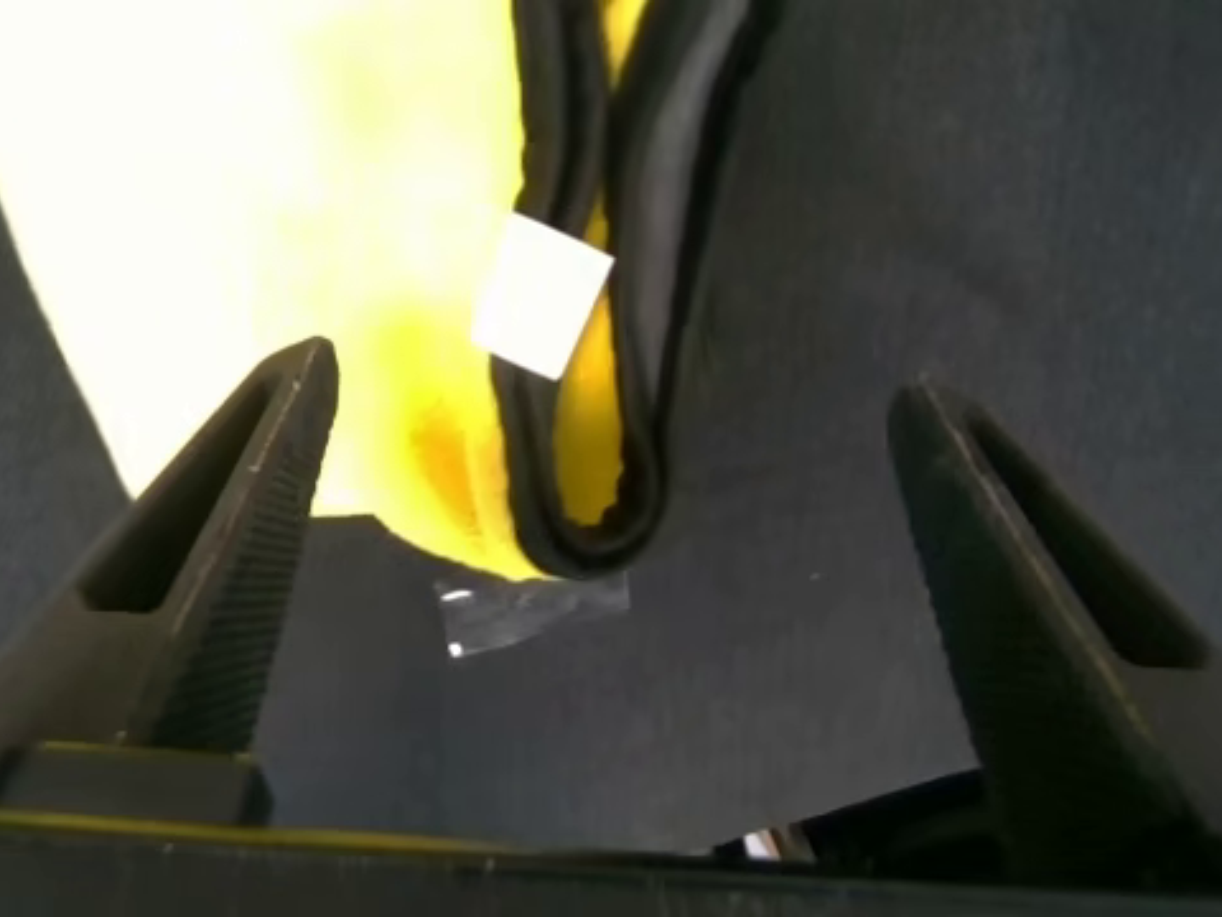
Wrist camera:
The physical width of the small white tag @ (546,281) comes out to 2.6 cm.
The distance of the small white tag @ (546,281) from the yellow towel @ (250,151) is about 7.1 cm.
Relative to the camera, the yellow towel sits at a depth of 17.8 cm.
